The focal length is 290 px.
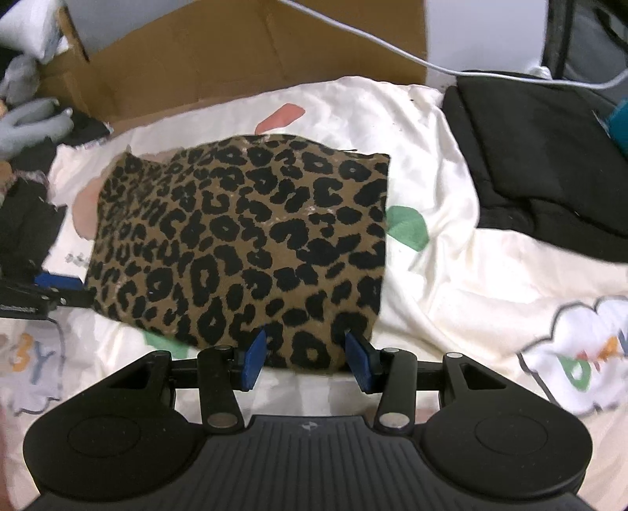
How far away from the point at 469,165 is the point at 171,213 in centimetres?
27.7

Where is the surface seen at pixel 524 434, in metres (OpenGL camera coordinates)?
(0.046, -0.037, -0.044)

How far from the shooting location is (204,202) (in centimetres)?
23.4

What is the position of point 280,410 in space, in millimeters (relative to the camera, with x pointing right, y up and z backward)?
(-20, -83, -156)

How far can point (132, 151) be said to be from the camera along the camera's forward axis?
0.389 meters

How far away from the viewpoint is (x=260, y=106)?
38.2cm

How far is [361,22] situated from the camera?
293 mm

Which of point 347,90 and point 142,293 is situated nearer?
point 142,293

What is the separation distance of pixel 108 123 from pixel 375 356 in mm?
875

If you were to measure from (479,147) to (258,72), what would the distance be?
0.384 metres

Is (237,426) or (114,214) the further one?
(114,214)

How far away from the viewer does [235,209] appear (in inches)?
8.82

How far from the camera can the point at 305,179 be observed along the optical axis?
225 millimetres

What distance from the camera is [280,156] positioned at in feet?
0.787

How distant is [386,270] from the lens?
0.632 feet

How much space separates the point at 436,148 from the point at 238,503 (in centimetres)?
31.8

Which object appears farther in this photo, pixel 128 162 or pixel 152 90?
pixel 152 90

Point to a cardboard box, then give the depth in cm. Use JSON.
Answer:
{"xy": [236, 59], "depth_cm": 40.4}
